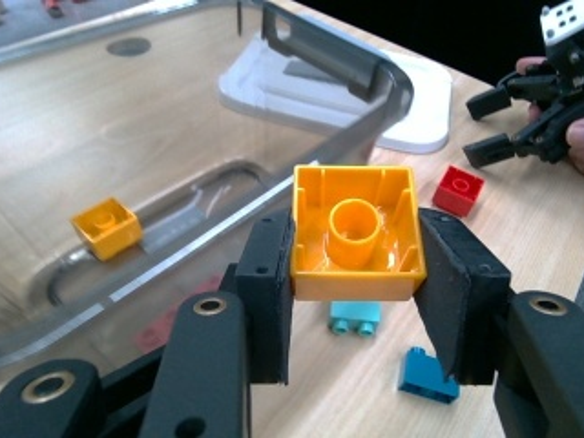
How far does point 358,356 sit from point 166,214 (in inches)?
6.87

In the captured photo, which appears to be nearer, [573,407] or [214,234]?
[573,407]

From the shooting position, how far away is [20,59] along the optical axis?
0.21 meters

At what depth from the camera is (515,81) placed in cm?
37.4

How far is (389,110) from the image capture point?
192 mm

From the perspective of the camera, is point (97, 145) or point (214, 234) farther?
point (97, 145)

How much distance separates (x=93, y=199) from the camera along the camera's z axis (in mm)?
282

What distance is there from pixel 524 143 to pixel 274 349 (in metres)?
0.33

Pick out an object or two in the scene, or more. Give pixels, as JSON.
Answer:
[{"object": "orange block", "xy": [356, 234]}]

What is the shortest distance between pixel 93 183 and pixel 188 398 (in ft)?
0.85

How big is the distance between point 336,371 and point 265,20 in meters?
0.23

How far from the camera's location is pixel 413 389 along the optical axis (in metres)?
0.22

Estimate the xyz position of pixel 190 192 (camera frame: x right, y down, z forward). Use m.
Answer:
(-0.080, -0.021, 0.323)

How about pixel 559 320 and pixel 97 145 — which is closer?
pixel 559 320

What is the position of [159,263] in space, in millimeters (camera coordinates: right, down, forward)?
(-42, 14, 131)

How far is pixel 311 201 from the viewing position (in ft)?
0.35

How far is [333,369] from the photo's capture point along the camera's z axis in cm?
23.8

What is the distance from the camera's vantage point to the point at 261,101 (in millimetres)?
313
